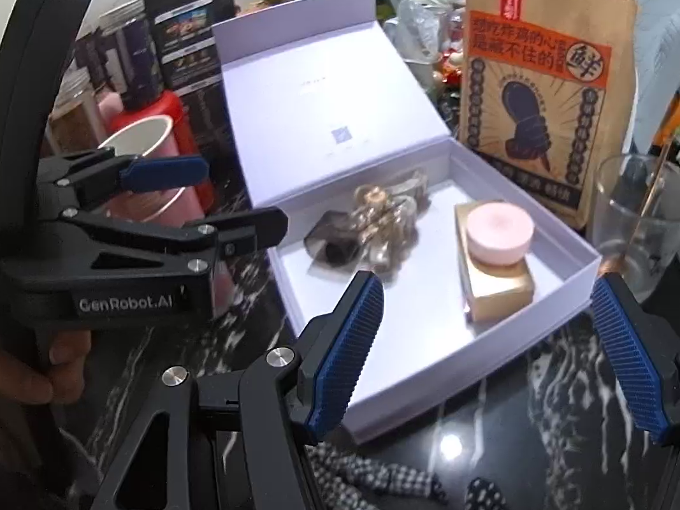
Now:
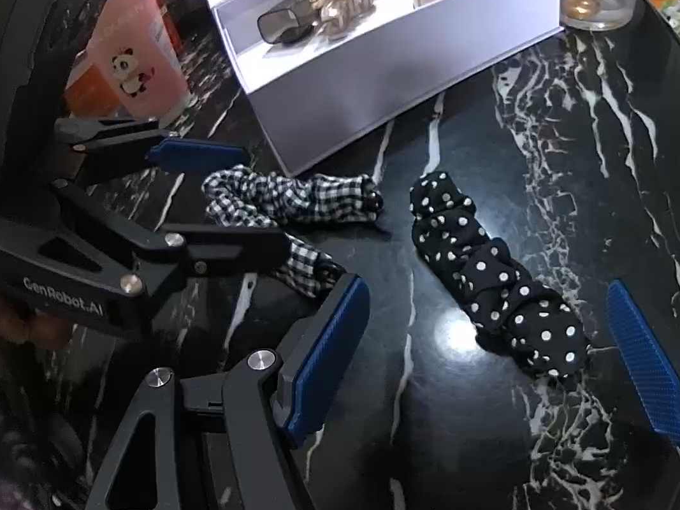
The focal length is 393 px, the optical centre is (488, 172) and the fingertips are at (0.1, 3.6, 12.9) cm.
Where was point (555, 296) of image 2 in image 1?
out of view
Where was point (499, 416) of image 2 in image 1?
out of view
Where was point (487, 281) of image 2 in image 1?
out of view
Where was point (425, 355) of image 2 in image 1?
out of view
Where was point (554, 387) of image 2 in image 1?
out of view
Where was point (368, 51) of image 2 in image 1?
[431, 375]
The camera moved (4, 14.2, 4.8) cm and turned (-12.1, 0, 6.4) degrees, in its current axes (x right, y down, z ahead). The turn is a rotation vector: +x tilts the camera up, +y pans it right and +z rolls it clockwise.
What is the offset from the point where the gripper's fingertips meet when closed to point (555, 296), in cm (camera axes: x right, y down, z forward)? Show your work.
In image 1: out of view, so can't triangulate
Depth by eye ≈ 13.0 cm
Right of the camera ≈ 2.3 cm
Down from the camera ≈ 4.3 cm
From the fingertips = (right, down, depth) - fingertips = (2.3, 4.3, 13.0) - (0.1, 3.6, 12.9) = (2.2, 0.7, 0.1) cm
Would the fingertips close on that exact spot? maybe
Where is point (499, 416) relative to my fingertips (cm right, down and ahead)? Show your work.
In image 1: out of view, so can't triangulate
Depth by eye ≈ 11.7 cm
Right of the camera ≈ 0.4 cm
Down from the camera ≈ 8.4 cm
From the fingertips = (right, down, depth) - fingertips = (0.4, 8.4, 11.7) - (0.1, 3.6, 12.9) = (0.3, 4.8, -1.2) cm
Would the fingertips close on that exact spot? no
